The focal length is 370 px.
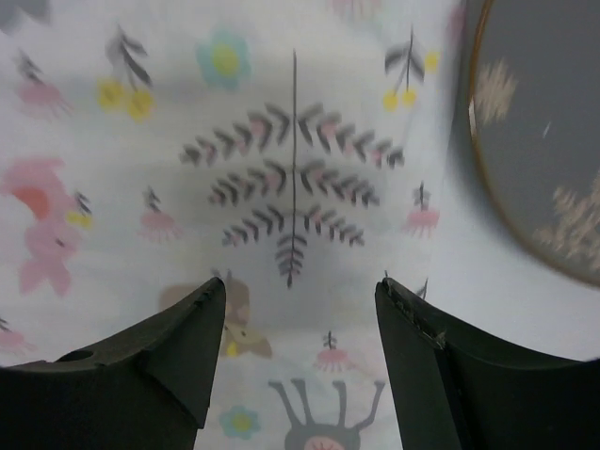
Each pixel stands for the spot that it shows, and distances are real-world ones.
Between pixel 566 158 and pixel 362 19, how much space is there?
0.120 metres

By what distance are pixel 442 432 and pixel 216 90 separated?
0.165 metres

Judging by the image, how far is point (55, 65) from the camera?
0.576ft

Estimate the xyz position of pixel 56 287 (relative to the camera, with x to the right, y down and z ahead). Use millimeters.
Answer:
(-136, 35, 207)

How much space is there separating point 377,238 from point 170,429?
13.9 cm

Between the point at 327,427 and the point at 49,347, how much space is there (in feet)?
0.577

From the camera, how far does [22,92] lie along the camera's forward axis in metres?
0.179

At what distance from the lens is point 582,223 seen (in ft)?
0.604

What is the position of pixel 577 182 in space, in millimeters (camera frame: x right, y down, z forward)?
(139, -21, 181)

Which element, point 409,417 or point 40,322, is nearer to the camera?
point 409,417

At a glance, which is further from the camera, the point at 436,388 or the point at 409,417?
the point at 409,417

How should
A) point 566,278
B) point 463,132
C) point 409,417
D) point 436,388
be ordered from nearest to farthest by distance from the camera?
point 436,388 → point 409,417 → point 463,132 → point 566,278

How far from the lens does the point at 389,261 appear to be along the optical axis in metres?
0.203

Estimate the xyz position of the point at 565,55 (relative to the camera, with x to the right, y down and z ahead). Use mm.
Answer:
(121, -77, 165)

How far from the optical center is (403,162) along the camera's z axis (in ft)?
0.617

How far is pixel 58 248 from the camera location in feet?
0.657

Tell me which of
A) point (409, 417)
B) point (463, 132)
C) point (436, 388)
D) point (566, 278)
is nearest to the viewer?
point (436, 388)

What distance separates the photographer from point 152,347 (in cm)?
8.0

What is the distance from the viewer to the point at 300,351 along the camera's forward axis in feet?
0.717

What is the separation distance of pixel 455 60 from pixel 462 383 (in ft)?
0.516

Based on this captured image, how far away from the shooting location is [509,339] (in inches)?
8.54

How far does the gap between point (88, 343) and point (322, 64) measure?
20.3 cm
